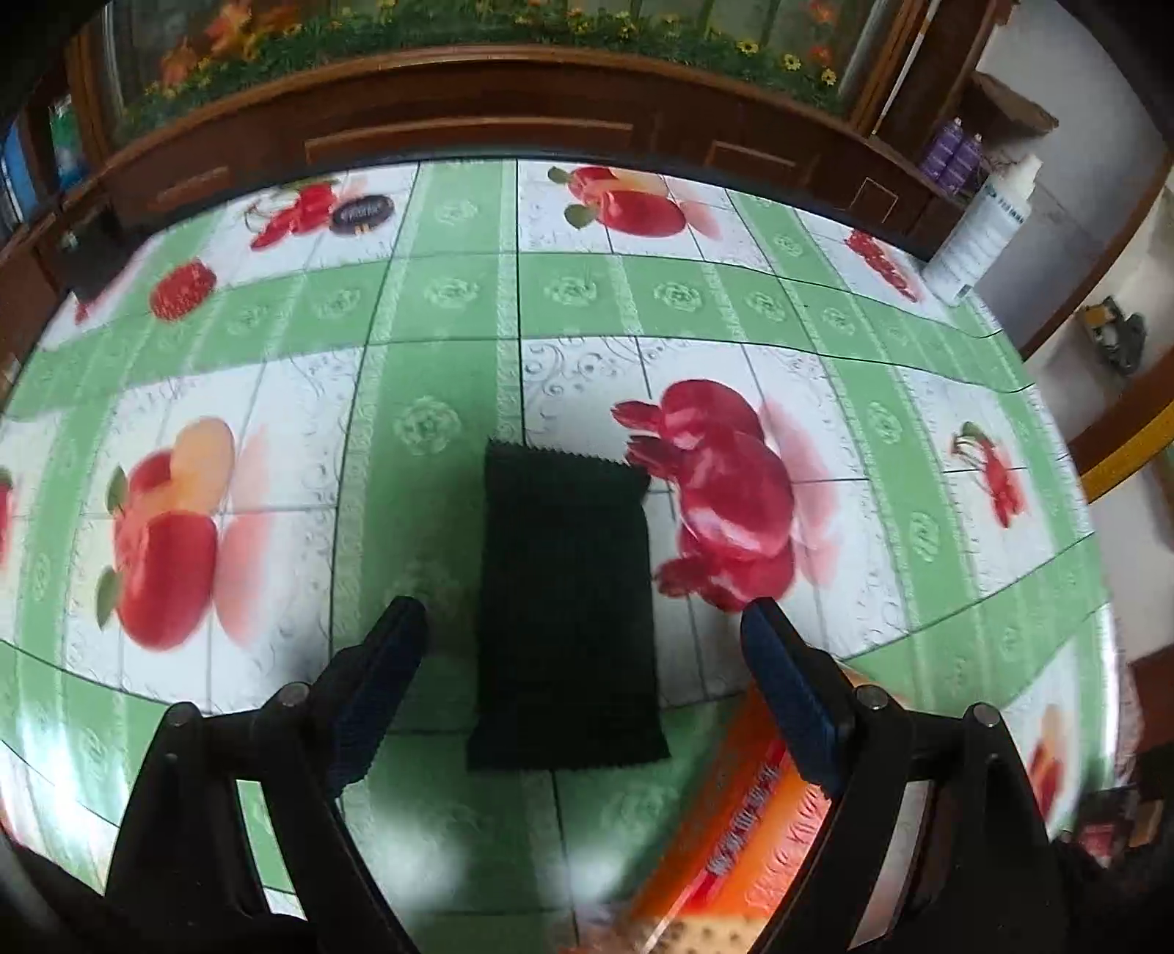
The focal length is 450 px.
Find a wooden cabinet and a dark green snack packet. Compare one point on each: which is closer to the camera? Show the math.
Wooden cabinet: pixel (469, 110), depth ≈ 61.4 cm
Dark green snack packet: pixel (565, 601), depth ≈ 12.2 cm
Compare the depths: 12.2 < 61.4
Closer to the camera: dark green snack packet
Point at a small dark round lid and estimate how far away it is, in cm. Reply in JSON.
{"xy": [360, 213], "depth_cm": 18.9}
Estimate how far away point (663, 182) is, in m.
0.24
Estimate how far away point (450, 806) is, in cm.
9.3
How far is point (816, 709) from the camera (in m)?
0.07
